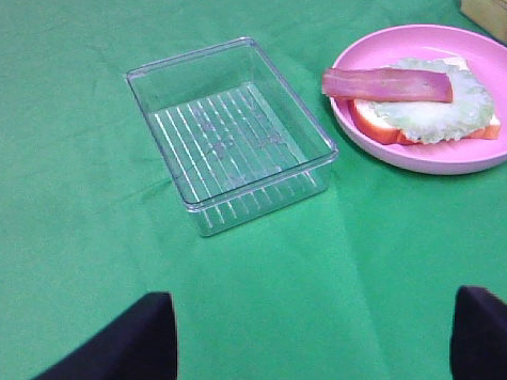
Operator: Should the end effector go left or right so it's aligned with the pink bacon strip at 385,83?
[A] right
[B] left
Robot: [A] right
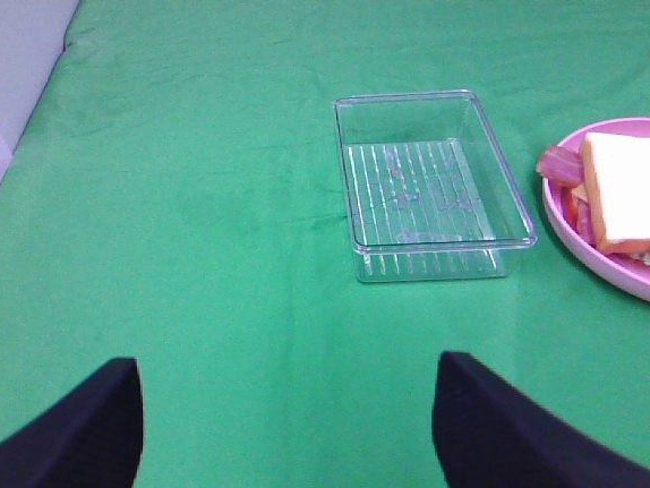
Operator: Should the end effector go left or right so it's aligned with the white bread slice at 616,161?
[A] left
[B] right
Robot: [B] right
